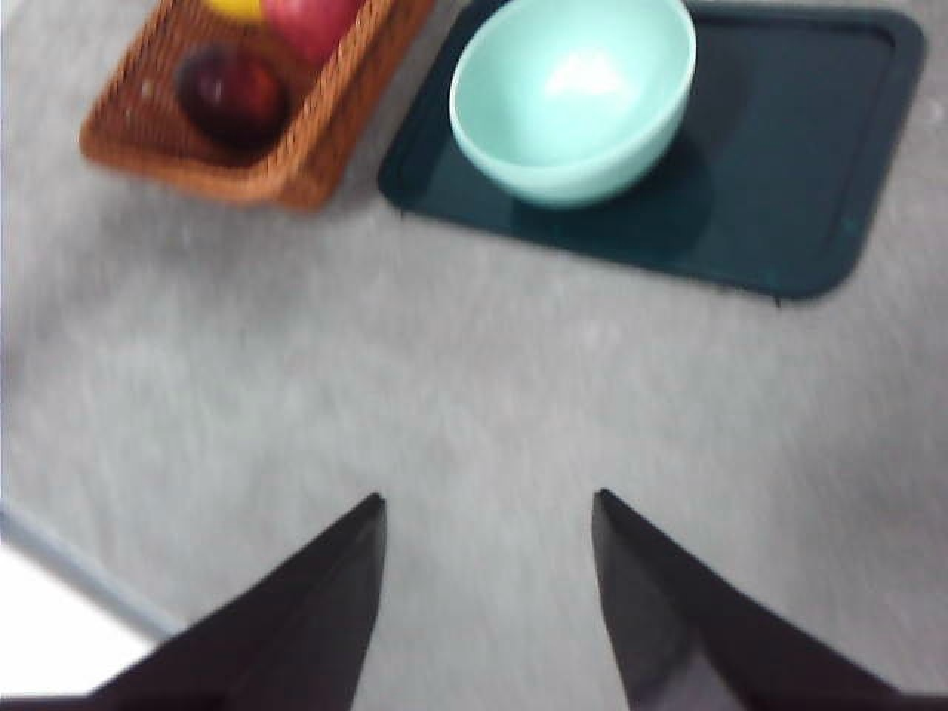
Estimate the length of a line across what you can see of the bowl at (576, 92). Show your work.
Physical span ≈ 11.5 cm
Opposite edges: (449, 104), (686, 104)
Span in the image = 686 − 449 = 237 px
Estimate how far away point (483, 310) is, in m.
0.360
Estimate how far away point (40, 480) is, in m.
0.425
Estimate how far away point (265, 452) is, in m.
0.373
